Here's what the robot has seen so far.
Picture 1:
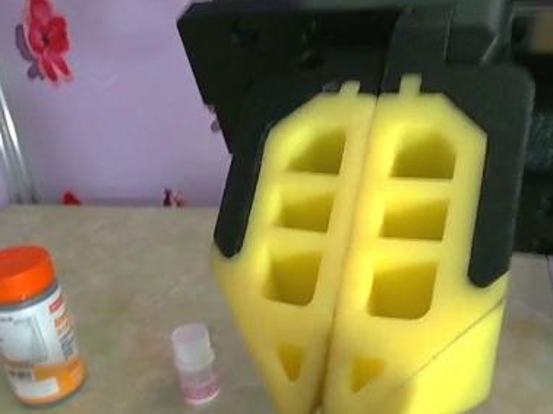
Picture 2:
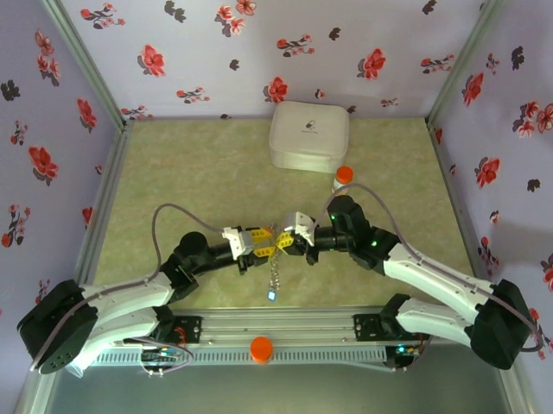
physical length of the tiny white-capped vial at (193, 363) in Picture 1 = 5.8 cm.
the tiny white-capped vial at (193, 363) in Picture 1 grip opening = 2.6 cm.
